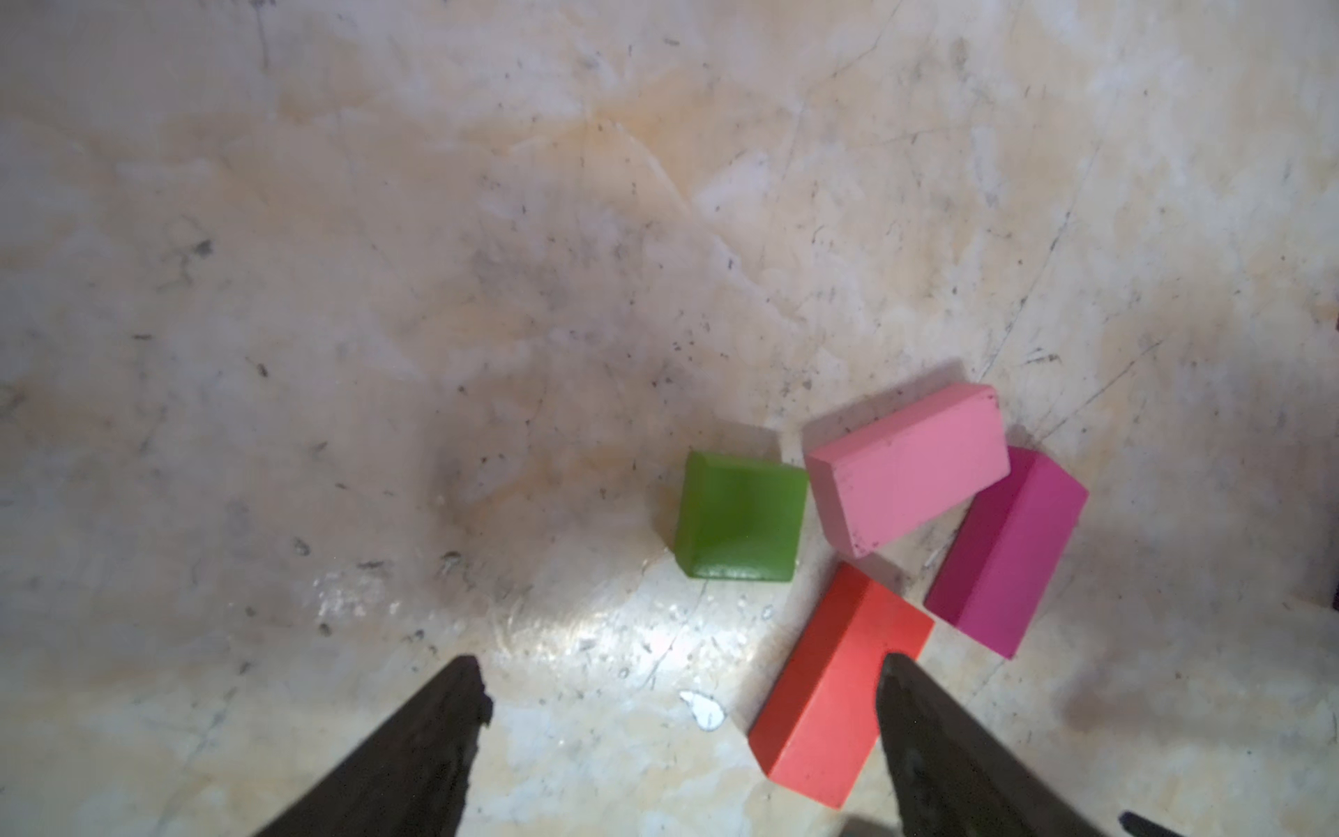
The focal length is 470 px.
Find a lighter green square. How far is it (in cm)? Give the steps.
Position in the image: (740, 516)
Edge pixels: (679, 511), (800, 530)
Apparent size = √((800 - 679)² + (530 - 511)²) = 122 px
Physical size ≈ 3.3 cm
Distance from the camera = focal length × physical size / apparent size = 470 × 3.3 / 122 = 12.7 cm
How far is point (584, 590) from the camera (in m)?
0.127
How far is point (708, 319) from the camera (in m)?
0.130
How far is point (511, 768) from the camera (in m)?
0.125
